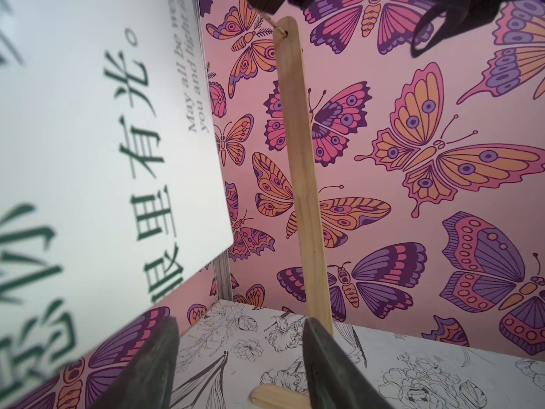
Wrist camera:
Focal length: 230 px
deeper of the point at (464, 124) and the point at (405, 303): The point at (405, 303).
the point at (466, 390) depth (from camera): 0.37 m.
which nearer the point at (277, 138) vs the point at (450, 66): The point at (450, 66).
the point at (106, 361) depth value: 0.37 m.
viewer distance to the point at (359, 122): 0.50 m.
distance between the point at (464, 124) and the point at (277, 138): 0.34 m.
